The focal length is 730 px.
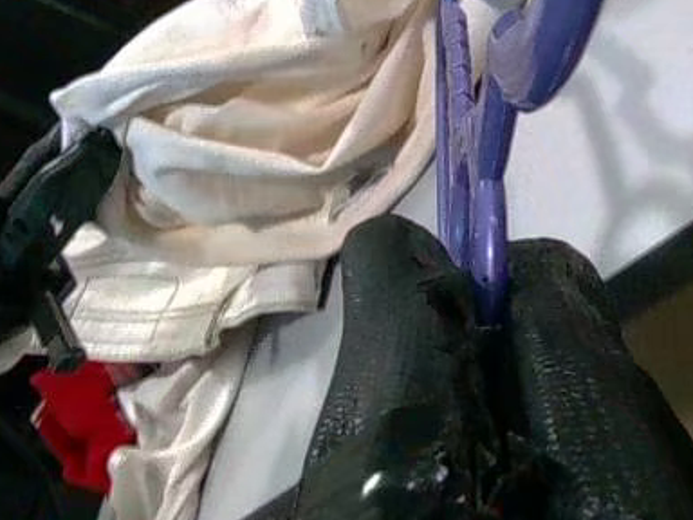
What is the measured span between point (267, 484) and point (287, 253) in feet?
0.345

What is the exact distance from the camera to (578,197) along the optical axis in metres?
0.182

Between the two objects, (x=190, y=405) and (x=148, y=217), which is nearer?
(x=148, y=217)

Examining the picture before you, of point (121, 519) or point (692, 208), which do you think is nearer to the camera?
point (692, 208)

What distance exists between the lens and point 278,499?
1.083 feet

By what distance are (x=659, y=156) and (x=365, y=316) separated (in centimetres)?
11.4

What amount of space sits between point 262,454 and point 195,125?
165mm

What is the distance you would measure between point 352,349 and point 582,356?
0.070ft

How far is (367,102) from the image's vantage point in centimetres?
29.4

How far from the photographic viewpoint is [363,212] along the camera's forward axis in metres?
0.314

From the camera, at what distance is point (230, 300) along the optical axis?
0.430 metres

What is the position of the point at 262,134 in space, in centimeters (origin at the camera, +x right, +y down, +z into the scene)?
(-3.5, -5.2, 30.2)

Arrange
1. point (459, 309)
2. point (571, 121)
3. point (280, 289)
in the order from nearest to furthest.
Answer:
point (459, 309) < point (571, 121) < point (280, 289)

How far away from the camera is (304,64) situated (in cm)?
28.8

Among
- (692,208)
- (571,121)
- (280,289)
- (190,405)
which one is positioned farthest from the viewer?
(190,405)

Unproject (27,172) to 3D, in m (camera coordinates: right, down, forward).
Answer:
(-0.129, -0.036, 0.305)

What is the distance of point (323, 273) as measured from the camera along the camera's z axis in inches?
14.47

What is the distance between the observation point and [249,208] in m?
0.326

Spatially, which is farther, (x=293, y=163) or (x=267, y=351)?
(x=267, y=351)

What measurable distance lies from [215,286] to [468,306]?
0.438m

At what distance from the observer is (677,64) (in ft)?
0.528

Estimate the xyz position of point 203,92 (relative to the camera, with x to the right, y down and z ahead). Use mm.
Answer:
(-58, -68, 298)

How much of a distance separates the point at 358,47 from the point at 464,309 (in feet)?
0.748
